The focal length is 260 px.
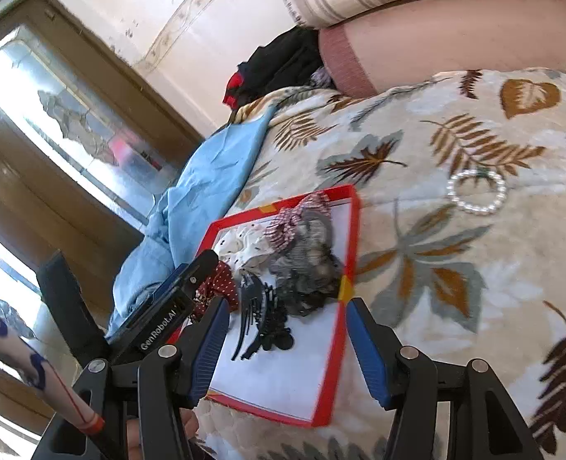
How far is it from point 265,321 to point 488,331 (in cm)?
21.0

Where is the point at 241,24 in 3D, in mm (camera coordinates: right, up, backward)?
(-156, 763, -704)

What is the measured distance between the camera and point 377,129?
0.379 meters

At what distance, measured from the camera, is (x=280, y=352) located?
0.241 metres

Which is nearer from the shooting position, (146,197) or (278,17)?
(278,17)

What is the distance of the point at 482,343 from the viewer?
139mm

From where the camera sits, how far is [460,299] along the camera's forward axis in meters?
0.173

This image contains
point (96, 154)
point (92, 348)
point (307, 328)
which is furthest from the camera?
point (96, 154)

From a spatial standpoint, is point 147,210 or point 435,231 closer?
point 435,231

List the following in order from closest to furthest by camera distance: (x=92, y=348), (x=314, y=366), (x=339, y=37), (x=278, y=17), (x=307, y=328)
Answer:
(x=92, y=348)
(x=314, y=366)
(x=307, y=328)
(x=339, y=37)
(x=278, y=17)

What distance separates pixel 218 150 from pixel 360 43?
1.589 ft

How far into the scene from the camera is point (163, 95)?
1.051 meters

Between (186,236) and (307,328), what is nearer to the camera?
(307,328)

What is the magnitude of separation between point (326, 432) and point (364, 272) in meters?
0.162

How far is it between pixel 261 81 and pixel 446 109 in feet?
1.912

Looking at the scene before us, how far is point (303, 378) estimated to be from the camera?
0.209 meters

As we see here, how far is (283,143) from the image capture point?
53.8cm

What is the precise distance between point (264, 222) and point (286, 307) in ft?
0.540

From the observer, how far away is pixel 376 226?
0.274 m

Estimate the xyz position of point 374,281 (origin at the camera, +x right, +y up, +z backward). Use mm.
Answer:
(91, -51, -238)

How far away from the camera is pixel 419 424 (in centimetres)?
4.3

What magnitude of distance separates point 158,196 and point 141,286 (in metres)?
0.789

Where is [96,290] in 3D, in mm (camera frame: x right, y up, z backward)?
(-781, -247, -831)
